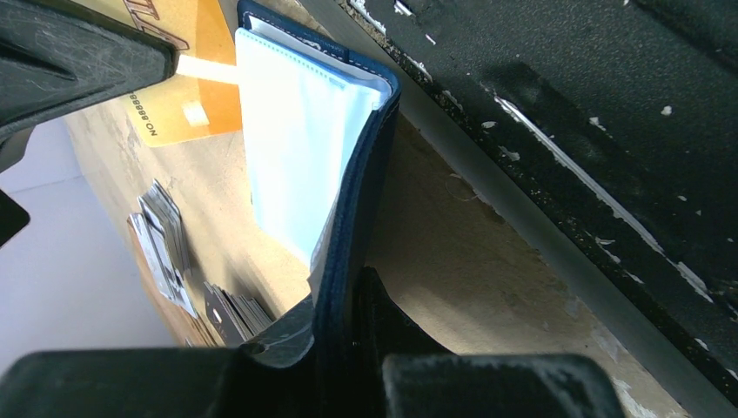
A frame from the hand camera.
1. Along the tool's pointing axis, how far past the tip is the gold credit card?
Approximately 0.054m
2. Looking at the image, does the gold credit card sit to the right of the end effector? Write 1 for yes and 0 for no.
0
